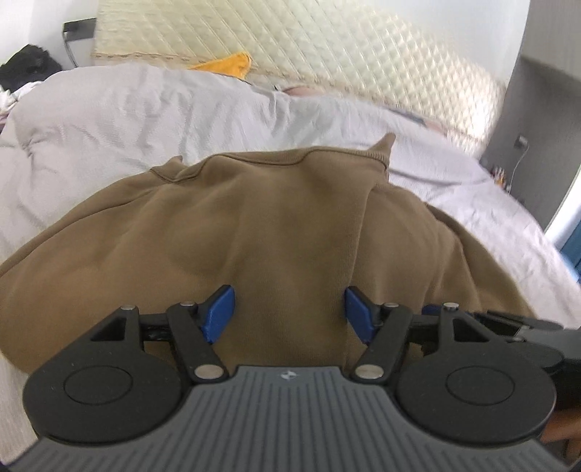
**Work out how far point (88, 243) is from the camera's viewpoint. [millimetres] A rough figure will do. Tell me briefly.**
Depth: 183 mm.

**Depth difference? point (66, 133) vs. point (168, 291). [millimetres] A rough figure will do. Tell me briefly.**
Roughly 263 mm farther from the camera.

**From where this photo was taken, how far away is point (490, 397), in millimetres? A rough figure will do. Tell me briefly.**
I'd say 43 mm.

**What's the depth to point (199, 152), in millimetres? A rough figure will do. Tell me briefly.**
I'd estimate 520 mm.

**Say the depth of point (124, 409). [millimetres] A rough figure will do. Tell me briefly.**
That's 43 mm.

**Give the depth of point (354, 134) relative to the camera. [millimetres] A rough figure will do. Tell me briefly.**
652 mm or so.

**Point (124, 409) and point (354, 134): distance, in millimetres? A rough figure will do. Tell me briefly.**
The distance is about 698 mm.

